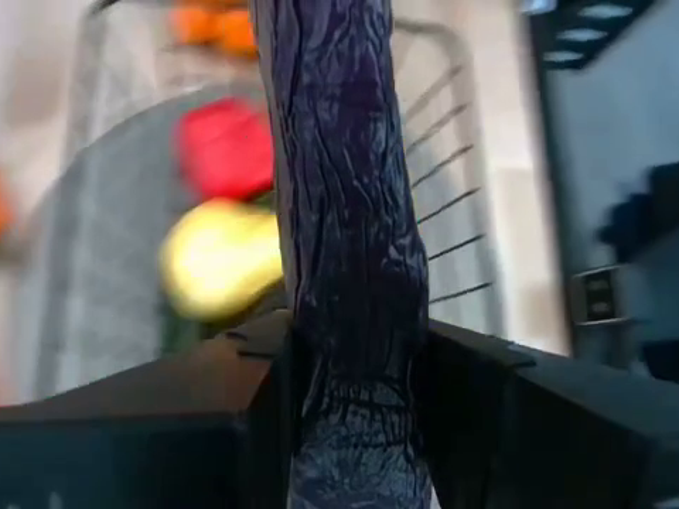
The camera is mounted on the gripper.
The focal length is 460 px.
What is the distance between the camera and point (439, 218)? Tell me briefly.
Answer: 39.7 centimeters, roughly.
how far is it the purple eggplant at (337, 212) to point (331, 348)
Tell me briefly.
Answer: Around 2.6 centimeters.
the purple eggplant at (337, 212) further from lens than point (518, 330)
(Y/N)
Answer: N
distance from camera to point (10, 373)? Tell me briefly.
Answer: 28.7 centimeters, roughly.
